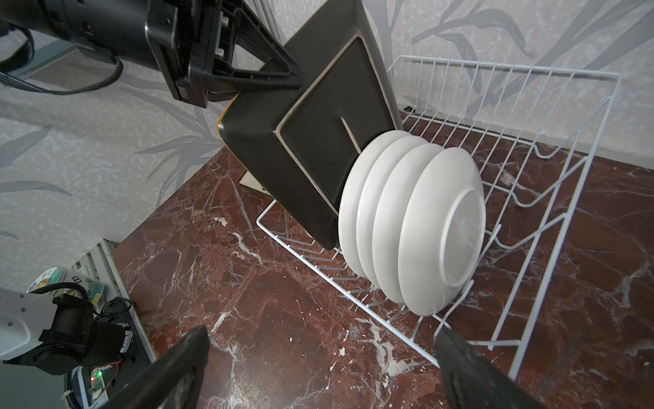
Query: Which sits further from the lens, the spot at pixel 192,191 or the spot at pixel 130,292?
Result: The spot at pixel 192,191 is the more distant one.
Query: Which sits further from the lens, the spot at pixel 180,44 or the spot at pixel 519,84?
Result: The spot at pixel 519,84 is the more distant one.
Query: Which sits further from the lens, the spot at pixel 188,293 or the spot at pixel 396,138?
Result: The spot at pixel 188,293 is the more distant one.
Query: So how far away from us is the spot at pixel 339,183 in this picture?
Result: Roughly 26.6 cm from the viewpoint.
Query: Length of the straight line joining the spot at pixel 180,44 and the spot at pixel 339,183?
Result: Straight line: 17.9 cm.
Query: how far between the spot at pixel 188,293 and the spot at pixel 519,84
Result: I get 73.5 cm.
